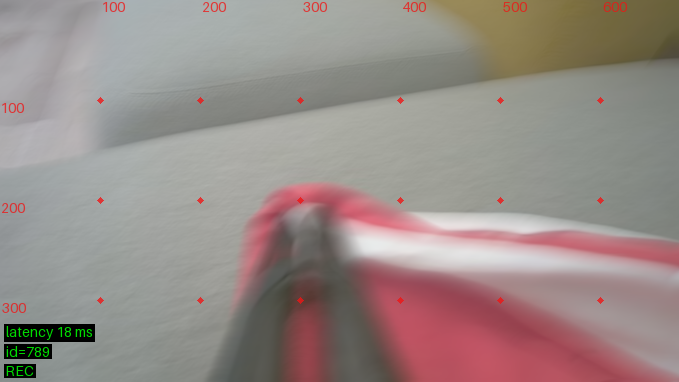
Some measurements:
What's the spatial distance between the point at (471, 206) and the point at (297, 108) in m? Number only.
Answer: 0.271
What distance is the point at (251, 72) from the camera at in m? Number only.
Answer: 0.371
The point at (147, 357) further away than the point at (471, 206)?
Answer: no
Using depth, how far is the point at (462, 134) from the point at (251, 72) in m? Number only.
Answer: 0.251
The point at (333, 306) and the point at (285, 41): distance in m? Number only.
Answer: 0.399
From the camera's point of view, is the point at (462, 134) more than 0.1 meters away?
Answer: yes
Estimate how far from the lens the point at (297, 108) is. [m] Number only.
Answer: 0.394
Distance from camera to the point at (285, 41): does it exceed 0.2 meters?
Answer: yes
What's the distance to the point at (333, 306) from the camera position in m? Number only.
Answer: 0.071
